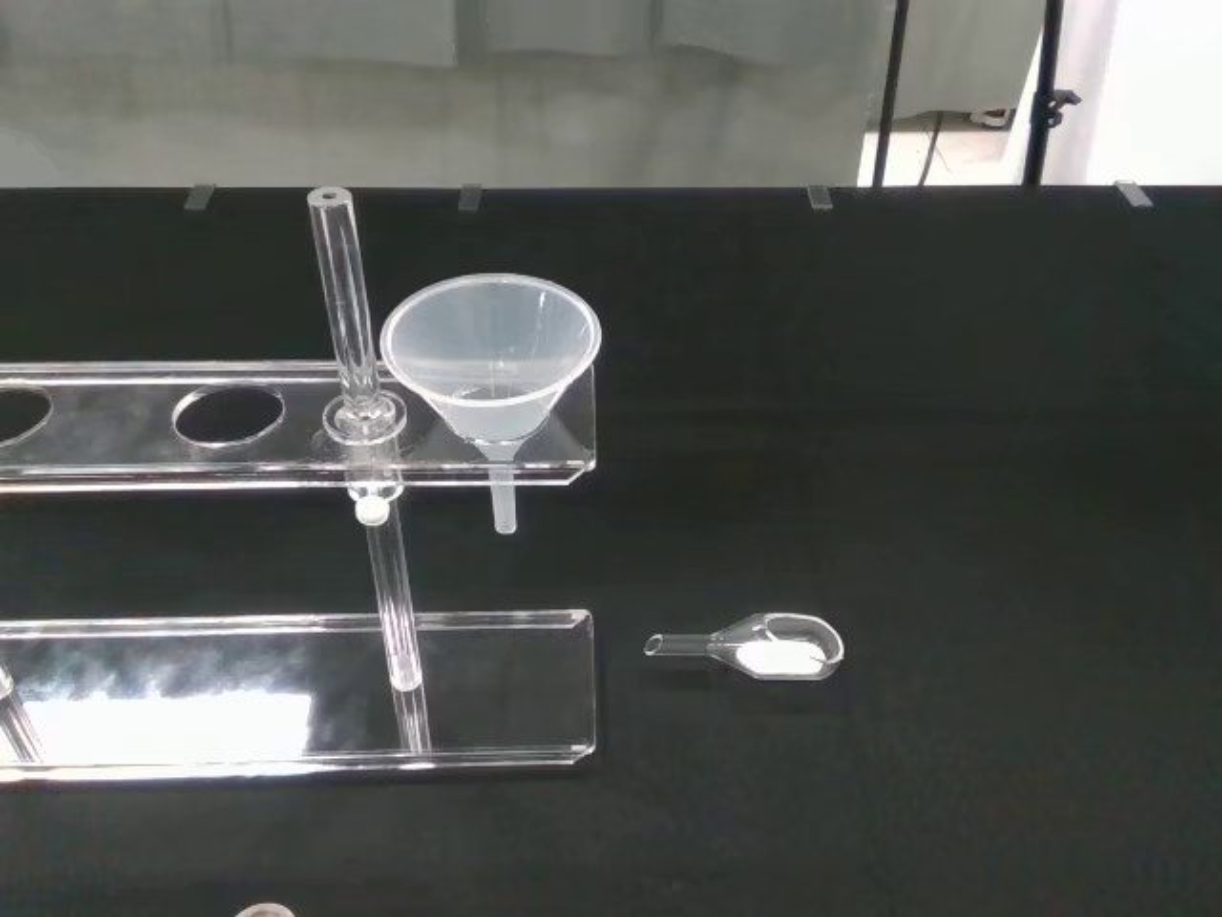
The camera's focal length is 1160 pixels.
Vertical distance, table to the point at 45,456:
183 mm
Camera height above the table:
495 mm
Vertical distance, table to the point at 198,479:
181 mm
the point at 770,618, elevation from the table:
21 mm
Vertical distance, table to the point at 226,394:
177 mm
